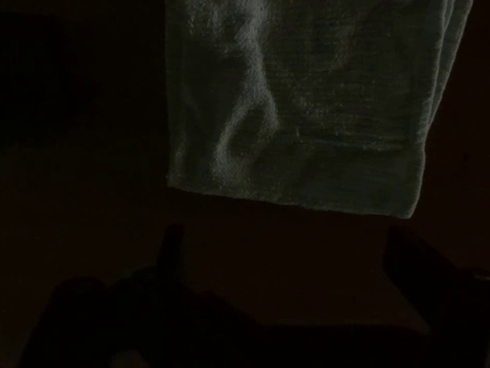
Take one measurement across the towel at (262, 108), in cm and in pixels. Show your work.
Physical size ≈ 20.8 cm
Endpoints: (168, 108), (437, 108)
Size in pixels = 437 − 168 = 269 px
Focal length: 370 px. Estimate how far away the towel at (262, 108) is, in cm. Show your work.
Depth = focal length × physical size ÷ size in pixels = 370 × 20.8 ÷ 269 = 28.6 cm
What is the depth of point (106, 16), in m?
0.287
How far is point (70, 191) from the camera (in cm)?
35.2
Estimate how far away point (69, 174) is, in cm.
34.4
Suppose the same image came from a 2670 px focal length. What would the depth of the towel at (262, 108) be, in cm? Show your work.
Depth = focal length × physical size ÷ size in pixels = 2670 × 20.8 ÷ 269 = 206.5 cm
